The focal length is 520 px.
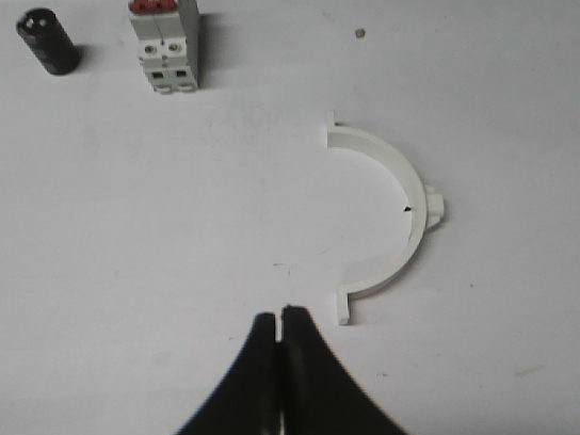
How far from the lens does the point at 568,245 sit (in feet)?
1.134

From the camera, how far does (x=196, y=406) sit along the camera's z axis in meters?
0.316

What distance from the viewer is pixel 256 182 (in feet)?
1.229

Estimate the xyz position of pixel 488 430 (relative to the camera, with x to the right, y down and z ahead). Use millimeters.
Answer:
(112, 120, 304)

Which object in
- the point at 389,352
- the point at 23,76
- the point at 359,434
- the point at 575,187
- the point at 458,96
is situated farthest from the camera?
the point at 23,76

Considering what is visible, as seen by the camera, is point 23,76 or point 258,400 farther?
point 23,76

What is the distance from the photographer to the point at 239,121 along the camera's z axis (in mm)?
396

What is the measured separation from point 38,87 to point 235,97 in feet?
0.523

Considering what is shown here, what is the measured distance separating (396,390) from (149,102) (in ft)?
0.897

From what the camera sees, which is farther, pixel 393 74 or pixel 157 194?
pixel 393 74

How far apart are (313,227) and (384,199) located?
53mm

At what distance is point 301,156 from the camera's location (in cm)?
38.1

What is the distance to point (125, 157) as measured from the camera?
38.8 cm

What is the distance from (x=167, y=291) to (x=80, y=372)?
7.1cm

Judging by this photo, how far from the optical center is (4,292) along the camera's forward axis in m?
0.351

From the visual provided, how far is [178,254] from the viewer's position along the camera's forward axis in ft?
1.169

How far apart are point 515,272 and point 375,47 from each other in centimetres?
20.1

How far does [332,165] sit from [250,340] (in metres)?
0.287

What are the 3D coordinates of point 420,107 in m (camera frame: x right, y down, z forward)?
(0.097, -0.082, 0.392)

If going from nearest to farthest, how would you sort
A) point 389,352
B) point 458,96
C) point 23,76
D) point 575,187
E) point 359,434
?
point 359,434, point 389,352, point 575,187, point 458,96, point 23,76

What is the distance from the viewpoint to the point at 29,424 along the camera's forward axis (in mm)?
317

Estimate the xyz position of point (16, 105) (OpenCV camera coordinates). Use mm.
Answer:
(-216, -89, 412)
